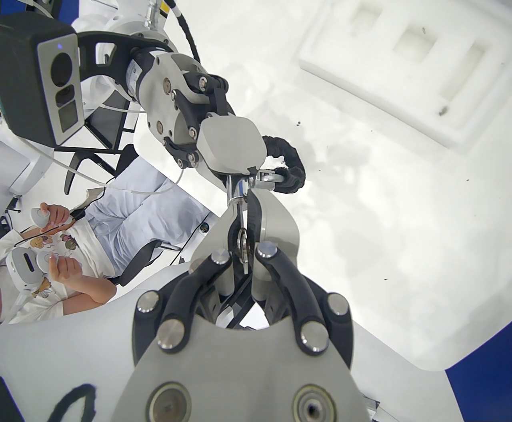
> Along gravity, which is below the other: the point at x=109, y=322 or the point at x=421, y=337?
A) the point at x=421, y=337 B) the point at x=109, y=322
A) the point at x=421, y=337
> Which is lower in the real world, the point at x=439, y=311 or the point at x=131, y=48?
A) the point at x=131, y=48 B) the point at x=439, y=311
B) the point at x=439, y=311
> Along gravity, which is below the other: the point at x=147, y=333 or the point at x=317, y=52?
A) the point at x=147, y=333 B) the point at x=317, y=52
B) the point at x=317, y=52
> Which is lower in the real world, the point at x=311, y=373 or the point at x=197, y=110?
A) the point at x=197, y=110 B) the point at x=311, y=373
A) the point at x=197, y=110
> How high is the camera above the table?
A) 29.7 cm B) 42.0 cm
B) 42.0 cm
